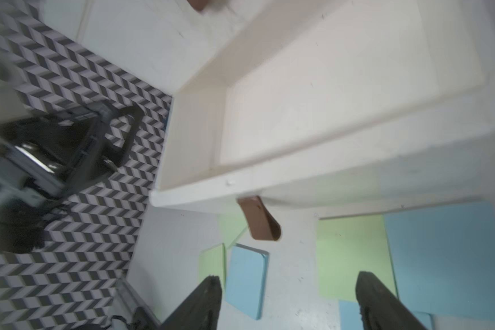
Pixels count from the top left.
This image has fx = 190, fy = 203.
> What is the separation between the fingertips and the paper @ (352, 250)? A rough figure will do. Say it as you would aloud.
Thirteen centimetres.
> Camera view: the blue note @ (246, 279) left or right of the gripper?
Left.
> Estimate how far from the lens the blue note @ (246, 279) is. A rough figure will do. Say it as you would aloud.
Twenty-seven centimetres.
